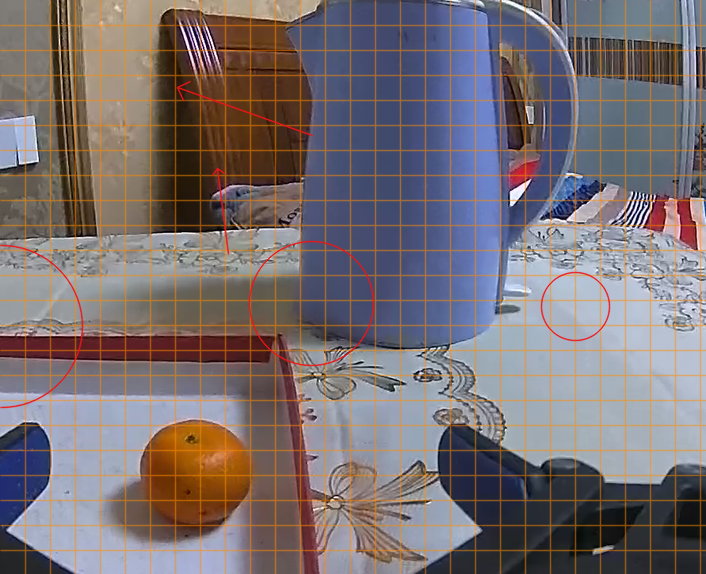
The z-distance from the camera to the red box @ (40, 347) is 11.5 in.
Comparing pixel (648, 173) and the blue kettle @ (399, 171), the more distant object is pixel (648, 173).
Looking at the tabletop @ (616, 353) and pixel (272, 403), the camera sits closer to pixel (272, 403).
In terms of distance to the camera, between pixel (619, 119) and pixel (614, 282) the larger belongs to pixel (619, 119).
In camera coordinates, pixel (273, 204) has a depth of 45.2 in.
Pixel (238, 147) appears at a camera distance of 49.7 in.
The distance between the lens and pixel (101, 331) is 15.3 in.
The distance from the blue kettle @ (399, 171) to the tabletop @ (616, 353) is 7.7 in.
